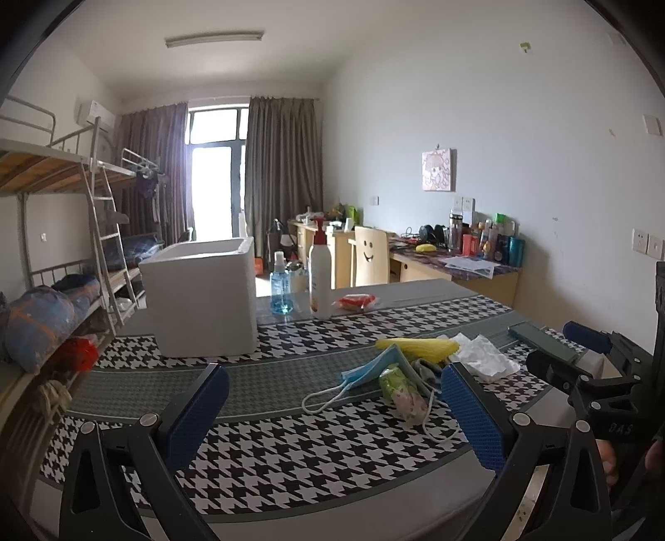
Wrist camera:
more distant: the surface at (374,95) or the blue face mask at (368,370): The surface at (374,95).
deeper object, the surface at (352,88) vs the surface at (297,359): The surface at (352,88).
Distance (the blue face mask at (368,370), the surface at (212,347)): 24 centimeters.
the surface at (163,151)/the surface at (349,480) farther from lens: The surface at (163,151).
